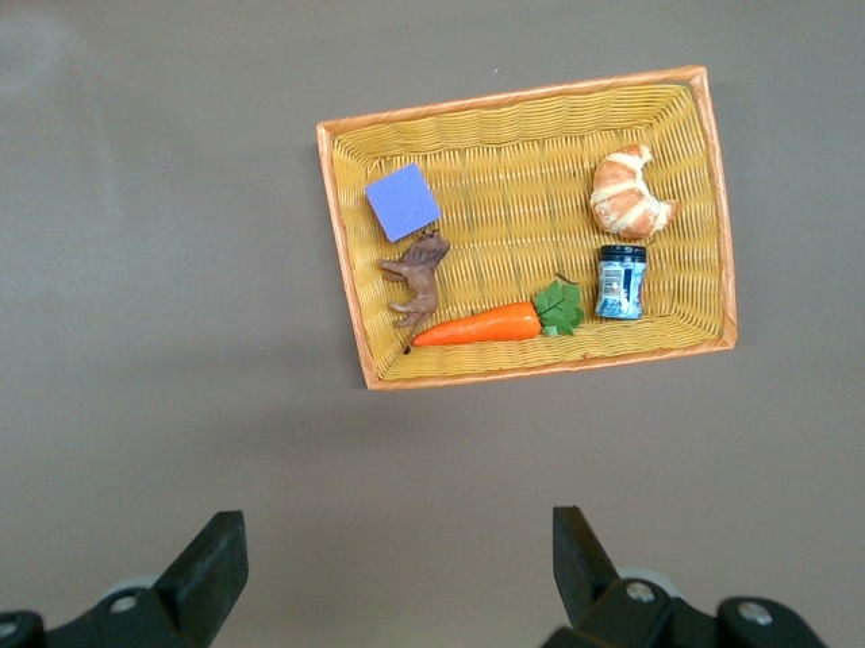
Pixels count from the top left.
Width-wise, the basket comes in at 39.5 cm.
